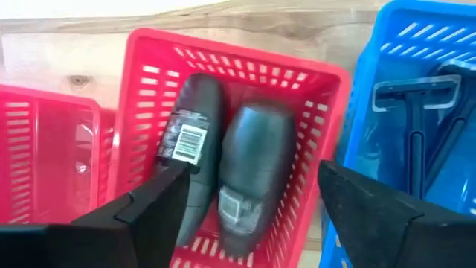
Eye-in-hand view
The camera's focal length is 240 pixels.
### Would a gripper entering from the left border of the photo reach the blue basket at [424, 36] sooner than one entering from the right border? Format: JSON
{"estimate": "no"}

### Dragging the blue basket at [424, 36] to the left in the image: toward the centre or away from the centre? Format: JSON
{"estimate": "toward the centre"}

